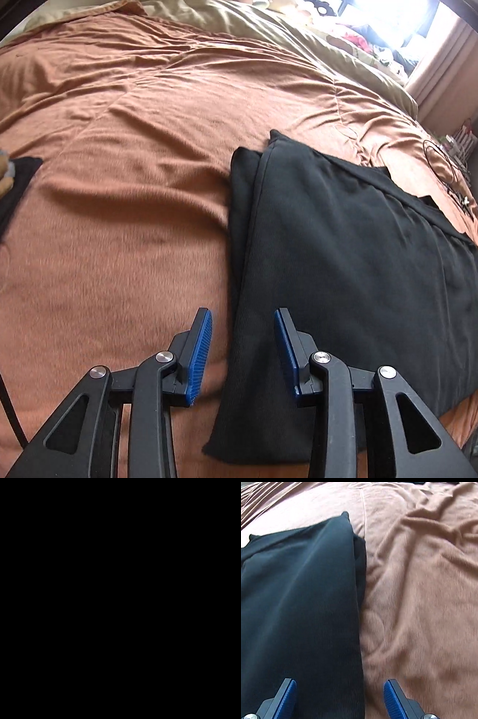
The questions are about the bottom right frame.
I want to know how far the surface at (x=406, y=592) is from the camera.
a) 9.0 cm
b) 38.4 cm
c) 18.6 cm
c
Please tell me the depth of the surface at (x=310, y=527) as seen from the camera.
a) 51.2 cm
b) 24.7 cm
b
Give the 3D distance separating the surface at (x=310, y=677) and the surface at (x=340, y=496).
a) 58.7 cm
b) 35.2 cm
b
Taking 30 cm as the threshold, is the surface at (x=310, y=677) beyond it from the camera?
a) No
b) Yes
a
